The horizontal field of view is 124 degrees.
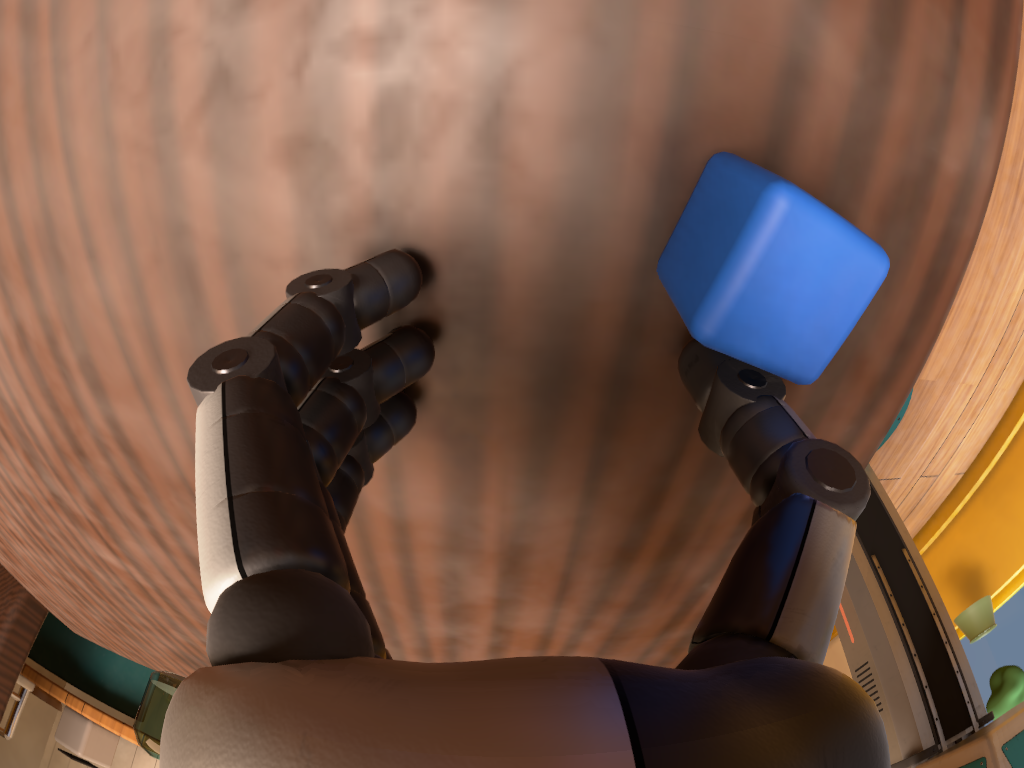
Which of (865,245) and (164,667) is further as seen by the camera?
(164,667)

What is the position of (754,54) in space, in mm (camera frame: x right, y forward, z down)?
(60, 87, -82)

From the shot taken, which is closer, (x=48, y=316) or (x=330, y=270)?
(x=330, y=270)

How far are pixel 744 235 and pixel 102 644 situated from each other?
0.956m

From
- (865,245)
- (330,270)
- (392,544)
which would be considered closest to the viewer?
(865,245)

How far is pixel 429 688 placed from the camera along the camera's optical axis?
0.108 feet

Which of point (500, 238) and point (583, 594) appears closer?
point (500, 238)

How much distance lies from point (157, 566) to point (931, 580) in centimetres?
108.6

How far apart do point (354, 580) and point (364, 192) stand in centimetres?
9.4

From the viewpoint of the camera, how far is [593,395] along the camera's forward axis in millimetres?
152

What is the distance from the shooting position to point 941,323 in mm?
129

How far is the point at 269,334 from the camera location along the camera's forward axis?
81 millimetres

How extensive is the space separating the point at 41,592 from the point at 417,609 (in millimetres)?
676

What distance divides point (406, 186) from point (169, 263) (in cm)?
8.7

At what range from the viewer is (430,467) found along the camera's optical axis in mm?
174

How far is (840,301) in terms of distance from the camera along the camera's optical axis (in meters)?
0.085

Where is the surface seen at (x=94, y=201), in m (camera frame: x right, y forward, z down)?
(-0.142, 0.109, -0.062)

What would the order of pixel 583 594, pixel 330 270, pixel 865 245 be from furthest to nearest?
pixel 583 594 → pixel 330 270 → pixel 865 245

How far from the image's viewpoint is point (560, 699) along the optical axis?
3.1 cm

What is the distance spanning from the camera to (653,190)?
0.112 meters

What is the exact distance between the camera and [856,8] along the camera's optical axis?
7.3 centimetres

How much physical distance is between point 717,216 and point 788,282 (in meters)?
0.022

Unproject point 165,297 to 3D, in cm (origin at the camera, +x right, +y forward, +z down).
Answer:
(-12.0, 13.2, -3.0)
